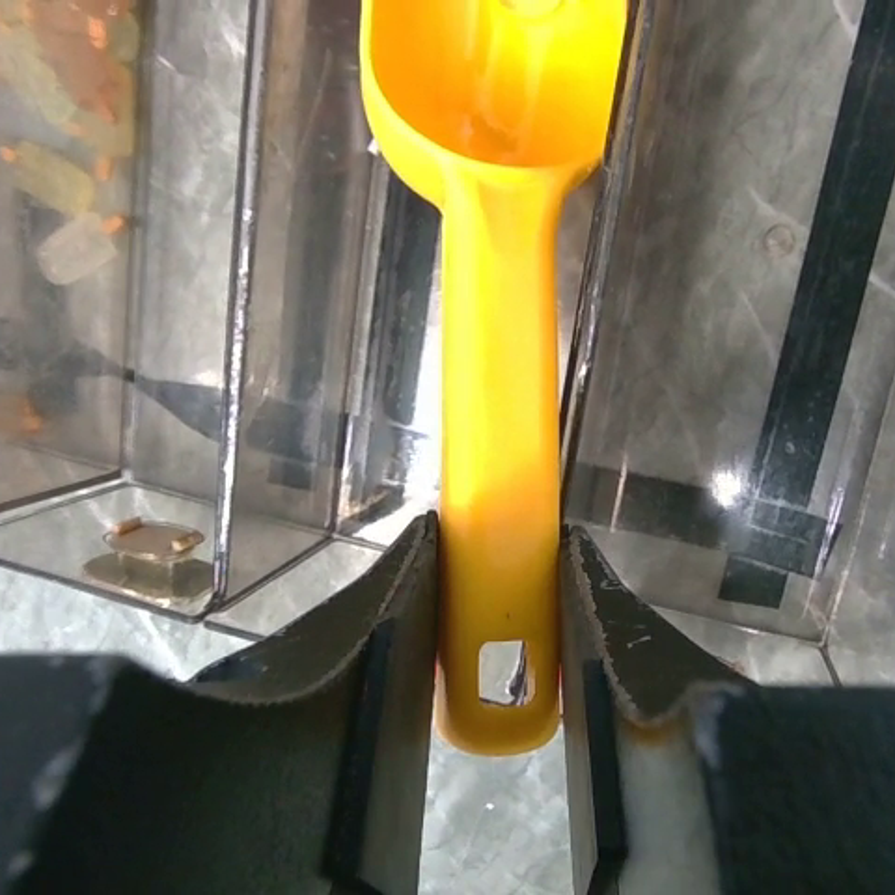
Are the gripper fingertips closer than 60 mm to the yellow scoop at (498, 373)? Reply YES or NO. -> YES
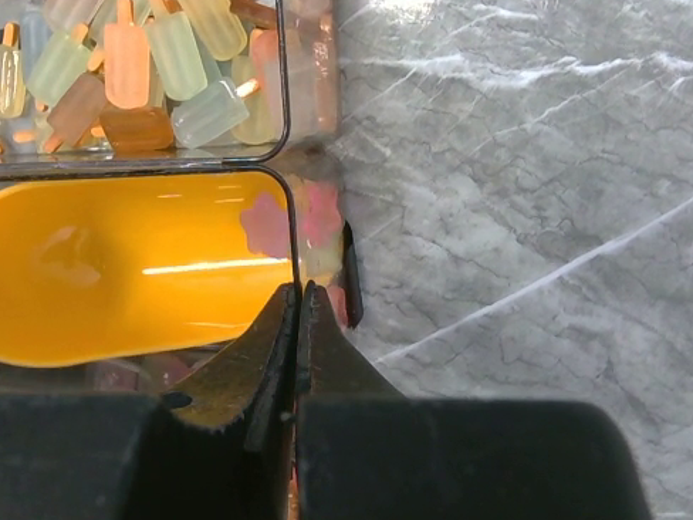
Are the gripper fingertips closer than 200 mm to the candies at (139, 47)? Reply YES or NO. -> YES
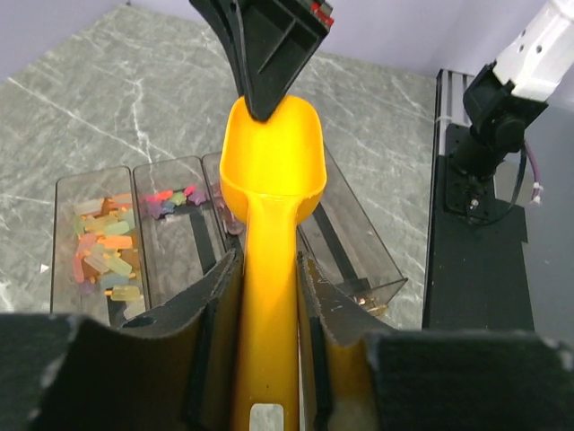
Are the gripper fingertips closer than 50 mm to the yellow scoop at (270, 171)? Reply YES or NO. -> NO
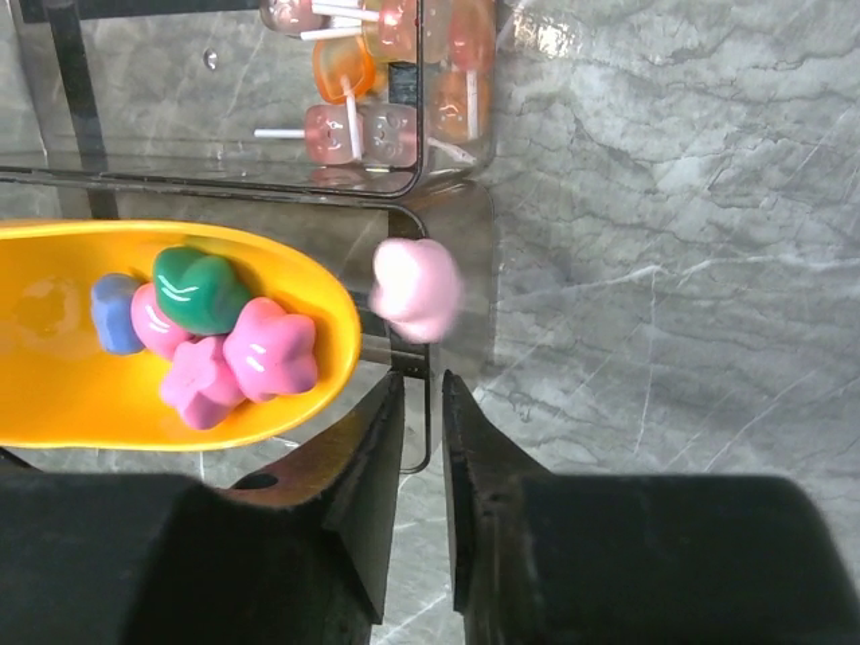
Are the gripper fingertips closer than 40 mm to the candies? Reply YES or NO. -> NO
